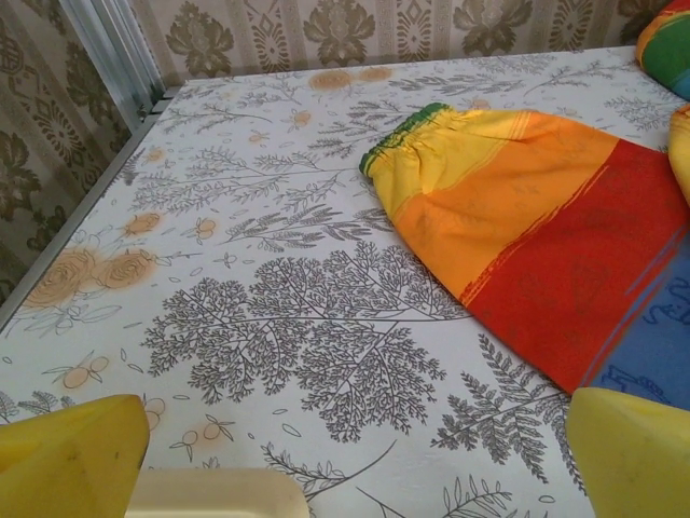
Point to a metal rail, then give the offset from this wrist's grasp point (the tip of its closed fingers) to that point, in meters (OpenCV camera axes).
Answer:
(113, 54), offset (-0.232, -0.235, 0.313)

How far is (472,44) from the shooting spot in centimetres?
39.8

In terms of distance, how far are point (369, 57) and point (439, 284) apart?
0.977 feet

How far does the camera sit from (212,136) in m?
0.334

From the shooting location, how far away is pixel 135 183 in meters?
0.300

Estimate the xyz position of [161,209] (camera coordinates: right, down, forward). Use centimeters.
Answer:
(-12.4, -3.3, 27.6)

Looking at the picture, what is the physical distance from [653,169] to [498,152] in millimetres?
87

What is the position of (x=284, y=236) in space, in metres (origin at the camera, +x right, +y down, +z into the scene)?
(-0.038, -0.013, 0.245)

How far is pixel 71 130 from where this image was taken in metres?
0.370

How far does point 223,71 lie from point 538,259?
1.248ft

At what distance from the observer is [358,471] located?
15.5 centimetres

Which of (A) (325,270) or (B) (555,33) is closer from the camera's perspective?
(A) (325,270)

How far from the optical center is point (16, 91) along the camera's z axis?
32.0cm

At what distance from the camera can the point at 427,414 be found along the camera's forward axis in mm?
166

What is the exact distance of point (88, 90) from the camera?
0.392 meters

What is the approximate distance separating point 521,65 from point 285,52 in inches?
8.84

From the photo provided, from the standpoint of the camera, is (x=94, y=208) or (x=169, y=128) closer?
(x=94, y=208)

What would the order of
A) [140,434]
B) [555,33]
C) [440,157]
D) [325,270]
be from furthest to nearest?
[555,33]
[440,157]
[325,270]
[140,434]
